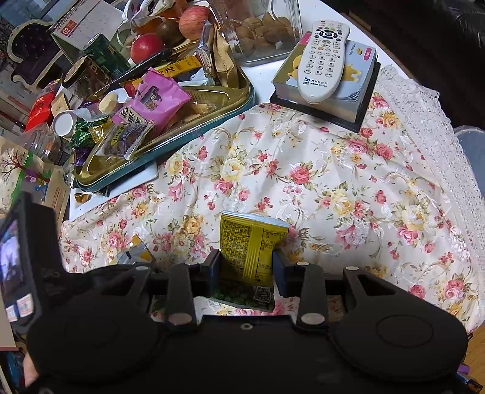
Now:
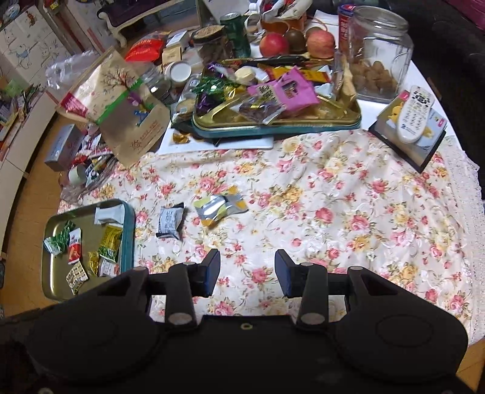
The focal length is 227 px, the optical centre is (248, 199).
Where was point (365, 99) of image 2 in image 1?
[262, 63]
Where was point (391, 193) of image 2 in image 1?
[320, 178]
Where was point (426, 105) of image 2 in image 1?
[337, 38]
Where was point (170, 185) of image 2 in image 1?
[88, 250]
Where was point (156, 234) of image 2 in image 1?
hidden
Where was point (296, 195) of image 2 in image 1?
[197, 226]
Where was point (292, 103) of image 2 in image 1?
[159, 114]
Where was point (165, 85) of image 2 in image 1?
[55, 144]
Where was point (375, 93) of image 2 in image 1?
[270, 50]
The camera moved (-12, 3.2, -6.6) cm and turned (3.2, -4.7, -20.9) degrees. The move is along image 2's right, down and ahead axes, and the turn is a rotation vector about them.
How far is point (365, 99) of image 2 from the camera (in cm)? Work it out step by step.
In image 1: (262, 63)
Lens distortion: too large to triangulate
Estimated depth ≈ 38.1 cm
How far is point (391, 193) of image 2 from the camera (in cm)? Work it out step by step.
In image 1: (320, 178)
Lens distortion: too large to triangulate
Estimated depth ≈ 29.6 cm
